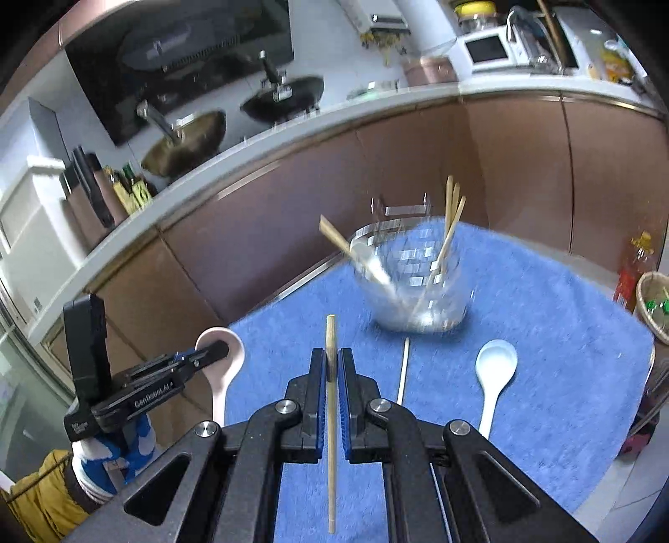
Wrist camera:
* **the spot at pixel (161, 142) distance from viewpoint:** 51 centimetres
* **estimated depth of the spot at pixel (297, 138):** 54 centimetres
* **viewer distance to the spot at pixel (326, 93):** 102 centimetres
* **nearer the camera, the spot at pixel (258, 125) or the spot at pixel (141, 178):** the spot at pixel (141, 178)
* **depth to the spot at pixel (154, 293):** 51 centimetres
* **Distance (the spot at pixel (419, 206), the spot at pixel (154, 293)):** 84 centimetres
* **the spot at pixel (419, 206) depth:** 81 centimetres
